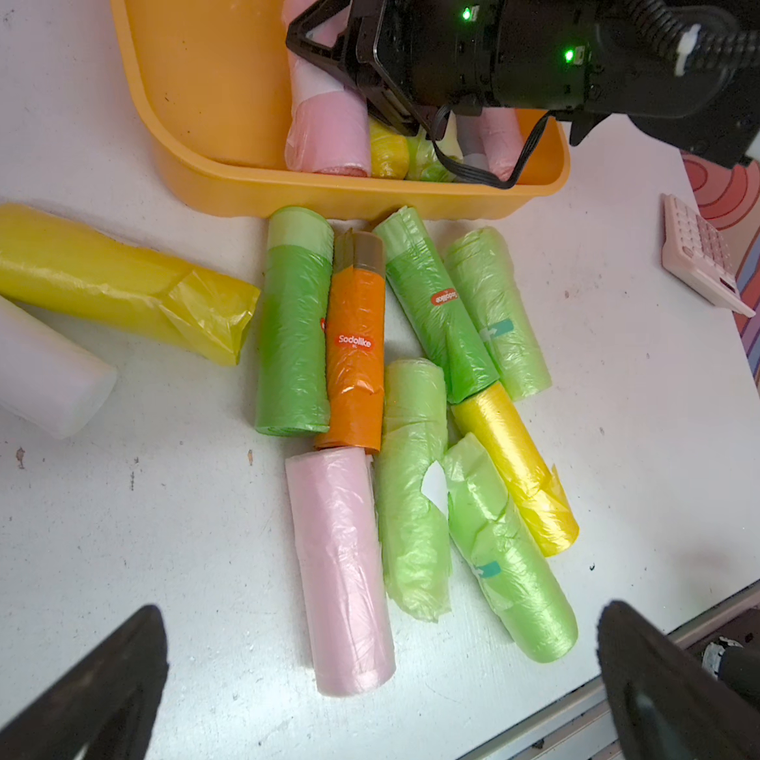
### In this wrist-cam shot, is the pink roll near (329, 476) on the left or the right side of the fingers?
left

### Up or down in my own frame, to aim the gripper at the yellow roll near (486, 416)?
down

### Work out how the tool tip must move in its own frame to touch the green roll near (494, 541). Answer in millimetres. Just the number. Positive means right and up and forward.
(82, -140, 161)

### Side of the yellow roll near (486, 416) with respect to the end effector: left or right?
right

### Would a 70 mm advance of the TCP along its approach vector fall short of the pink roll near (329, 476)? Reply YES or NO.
YES.

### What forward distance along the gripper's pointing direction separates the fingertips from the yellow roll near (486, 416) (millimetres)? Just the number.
223

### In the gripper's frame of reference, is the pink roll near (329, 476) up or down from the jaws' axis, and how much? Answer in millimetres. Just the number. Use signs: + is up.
-77

